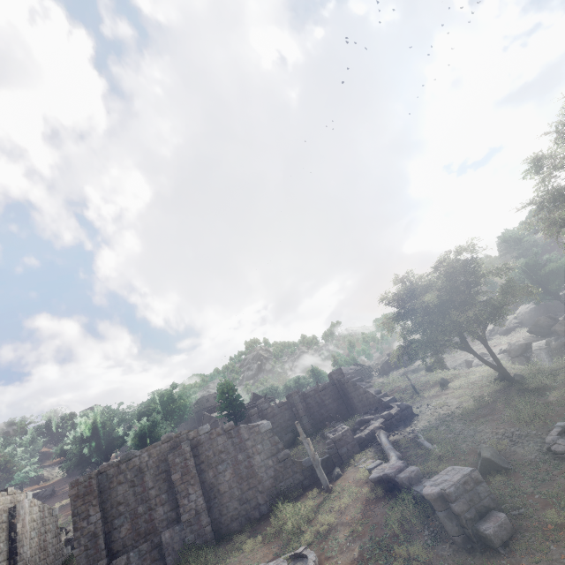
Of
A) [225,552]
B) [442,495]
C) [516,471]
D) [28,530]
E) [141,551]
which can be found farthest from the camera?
[28,530]

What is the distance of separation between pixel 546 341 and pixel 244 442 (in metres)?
46.3

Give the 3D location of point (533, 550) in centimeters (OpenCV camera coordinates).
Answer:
(632, 674, 711)

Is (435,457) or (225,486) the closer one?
(435,457)

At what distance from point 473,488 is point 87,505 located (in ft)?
59.6

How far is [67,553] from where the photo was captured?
21969 millimetres

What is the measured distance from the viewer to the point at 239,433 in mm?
17578

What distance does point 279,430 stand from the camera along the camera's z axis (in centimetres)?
2625

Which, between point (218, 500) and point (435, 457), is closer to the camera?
point (435, 457)

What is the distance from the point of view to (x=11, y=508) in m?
17.7

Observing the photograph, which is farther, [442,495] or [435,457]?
[435,457]

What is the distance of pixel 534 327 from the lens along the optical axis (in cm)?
4700

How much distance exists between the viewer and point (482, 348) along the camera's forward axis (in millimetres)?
60969

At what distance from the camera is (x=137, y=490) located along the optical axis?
15.7 metres

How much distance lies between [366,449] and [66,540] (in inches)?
1059

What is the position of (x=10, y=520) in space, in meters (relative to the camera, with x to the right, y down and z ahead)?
(-16.81, 14.69, 17.44)

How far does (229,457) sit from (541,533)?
14.3 meters

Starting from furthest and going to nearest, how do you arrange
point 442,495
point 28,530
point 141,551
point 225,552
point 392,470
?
point 28,530
point 141,551
point 225,552
point 392,470
point 442,495

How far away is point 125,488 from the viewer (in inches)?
618

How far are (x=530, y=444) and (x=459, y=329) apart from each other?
8609 mm

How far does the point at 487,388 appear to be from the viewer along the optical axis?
1788 centimetres

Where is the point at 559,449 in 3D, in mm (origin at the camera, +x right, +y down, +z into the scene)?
(9521, 5755, 9719)

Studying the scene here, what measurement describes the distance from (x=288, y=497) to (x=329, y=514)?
4182 millimetres
